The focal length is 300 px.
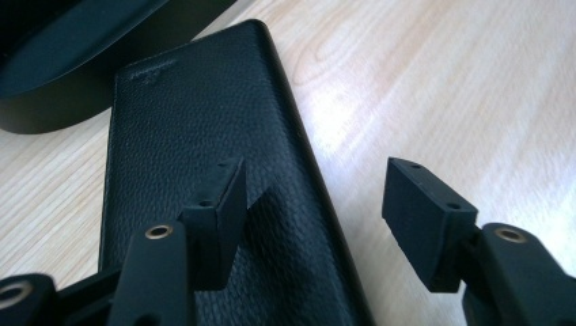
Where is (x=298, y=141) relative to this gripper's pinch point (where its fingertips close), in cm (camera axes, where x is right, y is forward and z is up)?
(-0.6, -0.8, 1.5)

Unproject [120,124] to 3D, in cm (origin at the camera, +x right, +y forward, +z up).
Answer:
(-8.6, 15.0, 2.0)

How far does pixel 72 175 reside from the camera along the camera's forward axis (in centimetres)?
16.3

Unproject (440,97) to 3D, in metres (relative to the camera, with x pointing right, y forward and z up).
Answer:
(0.074, 0.142, 0.032)

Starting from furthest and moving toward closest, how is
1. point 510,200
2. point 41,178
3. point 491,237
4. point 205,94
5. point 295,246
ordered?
1. point 41,178
2. point 205,94
3. point 510,200
4. point 295,246
5. point 491,237

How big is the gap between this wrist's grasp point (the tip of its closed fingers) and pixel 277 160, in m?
0.019

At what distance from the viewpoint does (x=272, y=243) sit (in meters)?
0.088

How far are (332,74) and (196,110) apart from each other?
77 millimetres

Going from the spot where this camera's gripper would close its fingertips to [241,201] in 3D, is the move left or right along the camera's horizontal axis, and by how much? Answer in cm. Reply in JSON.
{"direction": "left", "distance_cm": 2.4}

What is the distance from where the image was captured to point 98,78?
0.171 meters

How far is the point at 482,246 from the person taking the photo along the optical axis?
6.2cm

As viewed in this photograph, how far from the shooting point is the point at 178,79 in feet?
0.511

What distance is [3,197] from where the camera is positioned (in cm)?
16.4

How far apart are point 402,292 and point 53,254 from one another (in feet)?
0.515

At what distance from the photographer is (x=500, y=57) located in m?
0.147

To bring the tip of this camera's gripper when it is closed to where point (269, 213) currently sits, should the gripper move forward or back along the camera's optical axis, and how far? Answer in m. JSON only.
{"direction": "back", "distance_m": 0.020}

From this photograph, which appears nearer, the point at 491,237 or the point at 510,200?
the point at 491,237

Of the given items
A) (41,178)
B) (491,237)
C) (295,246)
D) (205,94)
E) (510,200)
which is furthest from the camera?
(41,178)

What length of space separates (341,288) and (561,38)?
16.8cm

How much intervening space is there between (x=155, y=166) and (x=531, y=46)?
187 millimetres

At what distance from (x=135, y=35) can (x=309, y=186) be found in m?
0.150

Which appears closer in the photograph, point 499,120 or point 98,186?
point 499,120

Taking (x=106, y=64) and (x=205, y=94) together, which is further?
(x=106, y=64)

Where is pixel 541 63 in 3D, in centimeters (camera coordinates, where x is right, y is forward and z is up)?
(12.2, 14.1, 4.8)

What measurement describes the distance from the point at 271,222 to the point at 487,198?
0.086 metres

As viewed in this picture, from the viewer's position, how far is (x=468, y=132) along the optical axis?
130 millimetres

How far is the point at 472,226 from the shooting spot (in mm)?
66
